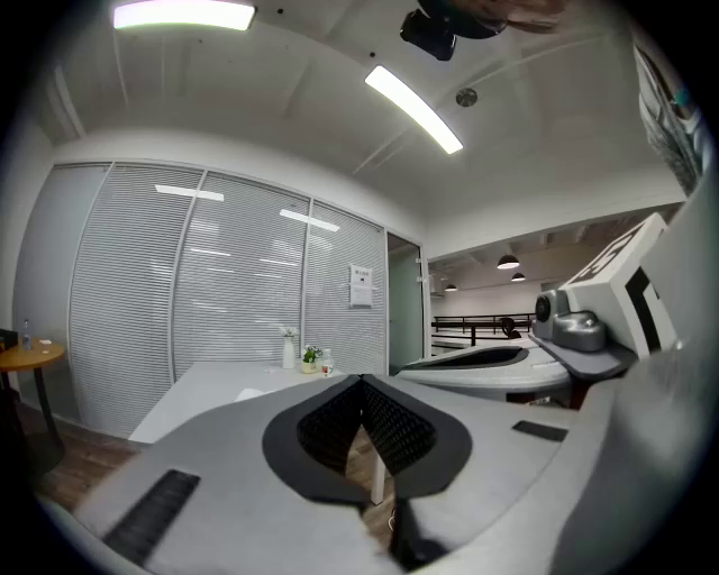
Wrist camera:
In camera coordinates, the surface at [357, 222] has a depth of 213.6 cm.
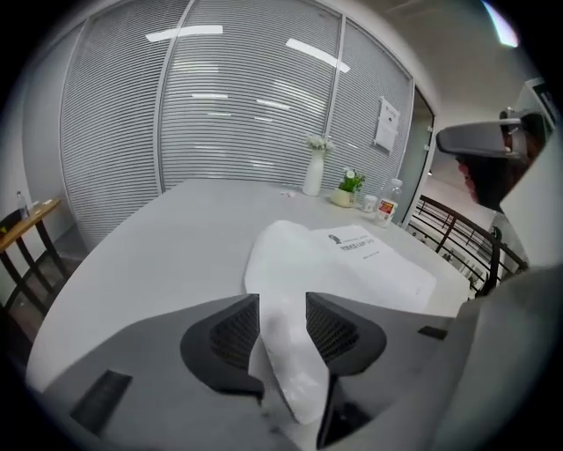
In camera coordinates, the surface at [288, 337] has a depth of 10.7 cm.
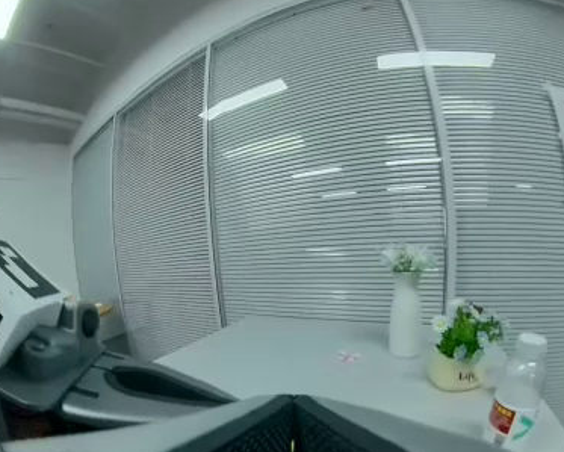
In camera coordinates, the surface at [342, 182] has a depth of 94.3 cm.
